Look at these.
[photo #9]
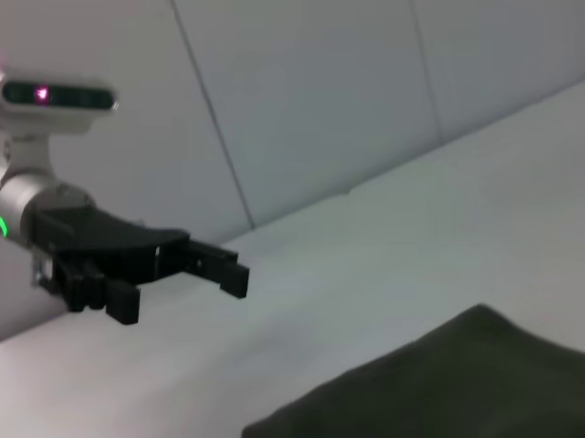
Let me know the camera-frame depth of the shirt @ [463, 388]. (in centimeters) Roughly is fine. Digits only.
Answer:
42
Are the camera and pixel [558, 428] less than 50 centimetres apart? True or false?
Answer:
true
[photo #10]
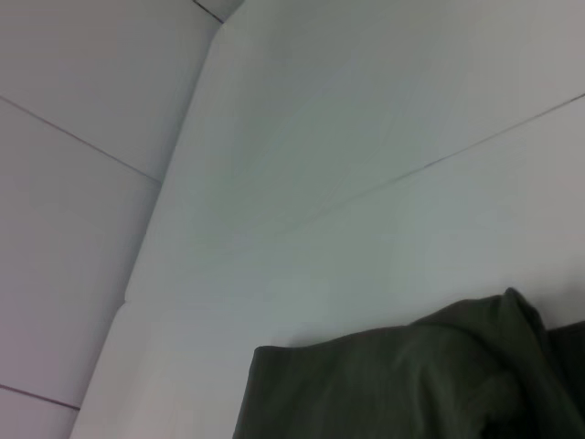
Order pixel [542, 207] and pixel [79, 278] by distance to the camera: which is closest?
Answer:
pixel [542, 207]
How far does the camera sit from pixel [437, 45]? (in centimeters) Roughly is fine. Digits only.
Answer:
47
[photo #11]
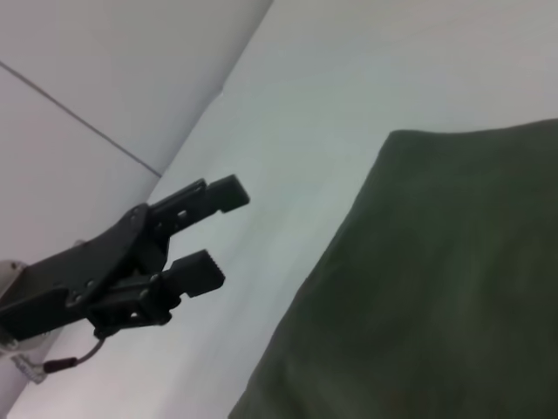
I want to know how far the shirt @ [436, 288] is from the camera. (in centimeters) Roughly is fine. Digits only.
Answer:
30
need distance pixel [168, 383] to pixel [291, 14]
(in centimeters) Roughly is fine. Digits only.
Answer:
54
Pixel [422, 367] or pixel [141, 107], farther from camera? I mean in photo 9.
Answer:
pixel [141, 107]
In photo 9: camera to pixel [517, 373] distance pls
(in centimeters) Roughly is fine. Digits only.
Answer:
42
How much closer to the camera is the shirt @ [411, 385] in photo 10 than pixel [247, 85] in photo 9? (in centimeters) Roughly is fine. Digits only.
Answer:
54
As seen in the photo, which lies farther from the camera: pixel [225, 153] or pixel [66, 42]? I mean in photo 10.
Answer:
pixel [66, 42]
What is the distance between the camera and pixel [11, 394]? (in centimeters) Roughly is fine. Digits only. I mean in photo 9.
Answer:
65
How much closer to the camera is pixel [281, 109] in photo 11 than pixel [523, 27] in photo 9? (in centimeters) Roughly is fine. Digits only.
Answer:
43
